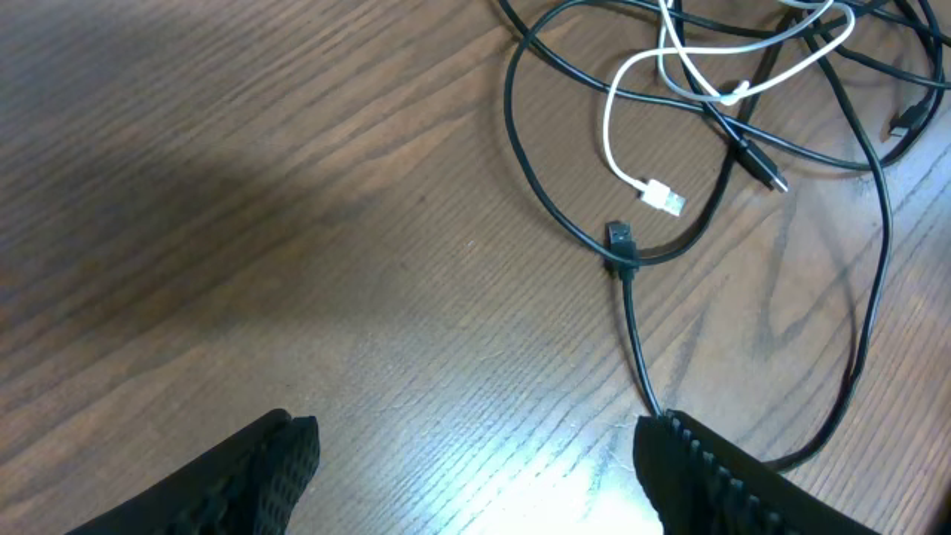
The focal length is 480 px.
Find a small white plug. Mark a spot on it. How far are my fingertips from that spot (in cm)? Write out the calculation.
Where the fingertips would meet: pixel (474, 439), depth ≈ 9.5 cm
Small white plug: pixel (659, 195), depth ≈ 29.7 cm
Ahead = object depth - fingertip depth = 29.7 - 9.5 = 20.2 cm
Right of the fingertips ≈ 11.2 cm
Down from the fingertips ≈ -7.9 cm
Total distance = √(ahead² + right² + down²) = √(20.2² + 11.2² + (-7.9)²) = 24.4 cm
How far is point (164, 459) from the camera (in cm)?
21.8
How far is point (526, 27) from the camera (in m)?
0.293
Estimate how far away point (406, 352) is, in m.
0.249
